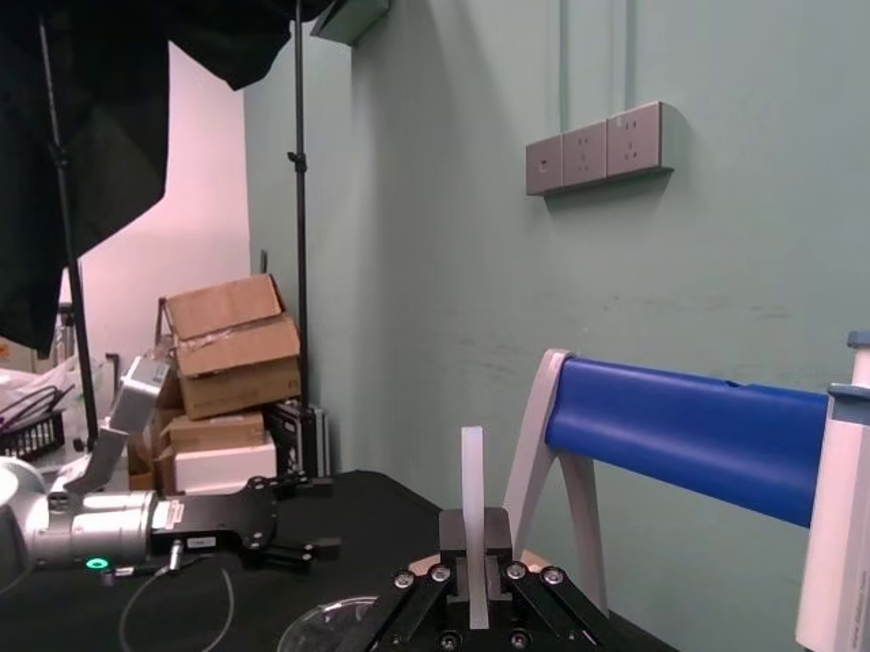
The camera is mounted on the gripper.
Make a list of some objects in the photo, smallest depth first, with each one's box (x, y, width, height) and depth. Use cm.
blue and white chair: [504, 334, 366, 318]; 27.6 cm
grey wall socket: [606, 102, 68, 76]; 74.3 cm
grey wall socket: [563, 121, 45, 68]; 82.5 cm
grey wall socket: [526, 134, 37, 62]; 89.7 cm
black softbox: [0, 0, 332, 350]; 112.9 cm
white box: [174, 441, 102, 52]; 168.0 cm
cardboard box: [154, 413, 112, 83]; 170.8 cm
cardboard box: [164, 274, 135, 146]; 179.7 cm

